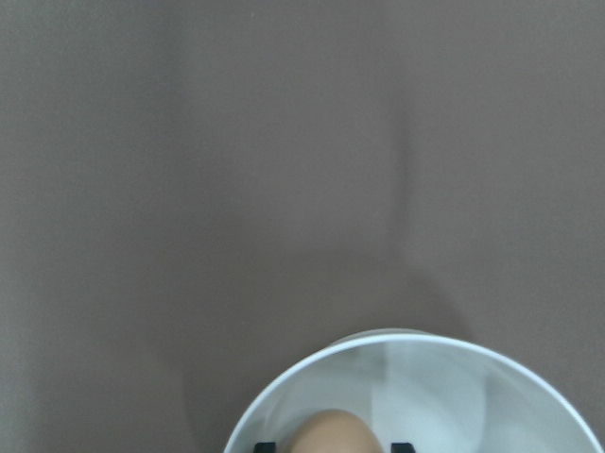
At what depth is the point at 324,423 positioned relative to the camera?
6.22 inches

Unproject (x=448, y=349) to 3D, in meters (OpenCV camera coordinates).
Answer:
(0.052, 0.044, 0.158)

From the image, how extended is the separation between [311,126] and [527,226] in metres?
0.090

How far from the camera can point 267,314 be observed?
0.575 feet

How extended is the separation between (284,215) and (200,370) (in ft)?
0.235

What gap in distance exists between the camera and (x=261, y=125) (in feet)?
0.562

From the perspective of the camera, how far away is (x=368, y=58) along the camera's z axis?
16.6 centimetres

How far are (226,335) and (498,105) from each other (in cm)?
13.7

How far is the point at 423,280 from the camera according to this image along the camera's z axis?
169 mm

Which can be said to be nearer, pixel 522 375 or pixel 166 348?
pixel 522 375

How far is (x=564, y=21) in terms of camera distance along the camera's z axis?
15.9 centimetres

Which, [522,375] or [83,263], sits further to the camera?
[83,263]

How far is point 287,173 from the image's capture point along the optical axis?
6.75 inches

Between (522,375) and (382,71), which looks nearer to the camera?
(522,375)

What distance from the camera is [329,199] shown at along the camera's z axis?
0.560ft

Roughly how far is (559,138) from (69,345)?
210 mm

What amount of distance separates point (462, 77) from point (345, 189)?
2.35 inches

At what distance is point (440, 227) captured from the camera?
16.8 cm

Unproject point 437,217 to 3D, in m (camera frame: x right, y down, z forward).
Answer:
(0.051, -0.004, 0.167)

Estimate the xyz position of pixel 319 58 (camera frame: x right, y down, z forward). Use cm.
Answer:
(0.6, -6.5, 16.8)

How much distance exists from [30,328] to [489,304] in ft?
0.614
